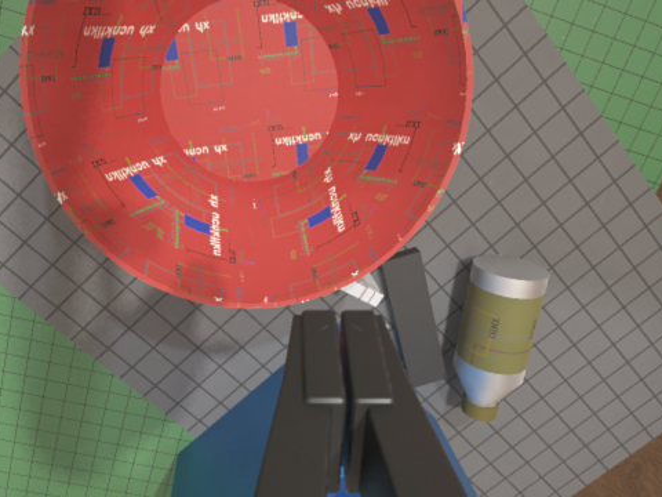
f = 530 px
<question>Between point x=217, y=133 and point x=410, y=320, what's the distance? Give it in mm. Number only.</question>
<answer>225</answer>
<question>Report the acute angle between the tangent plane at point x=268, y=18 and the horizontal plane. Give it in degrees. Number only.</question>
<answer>0</answer>
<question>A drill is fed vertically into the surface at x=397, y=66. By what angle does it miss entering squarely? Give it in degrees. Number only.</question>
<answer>62</answer>
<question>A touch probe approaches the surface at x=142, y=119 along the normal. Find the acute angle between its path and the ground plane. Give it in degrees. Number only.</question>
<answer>32</answer>
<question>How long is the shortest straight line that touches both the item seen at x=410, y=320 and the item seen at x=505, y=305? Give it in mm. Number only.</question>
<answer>8</answer>
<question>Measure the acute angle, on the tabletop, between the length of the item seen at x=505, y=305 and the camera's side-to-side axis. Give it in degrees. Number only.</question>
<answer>85</answer>
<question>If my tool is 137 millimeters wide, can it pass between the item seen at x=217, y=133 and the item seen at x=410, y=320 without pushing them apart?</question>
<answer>No</answer>
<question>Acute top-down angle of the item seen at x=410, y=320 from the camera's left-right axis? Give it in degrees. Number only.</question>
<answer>76</answer>
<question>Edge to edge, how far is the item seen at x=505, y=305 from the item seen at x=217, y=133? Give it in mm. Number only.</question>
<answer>118</answer>
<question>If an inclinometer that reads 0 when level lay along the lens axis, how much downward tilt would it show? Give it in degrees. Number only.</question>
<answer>68</answer>
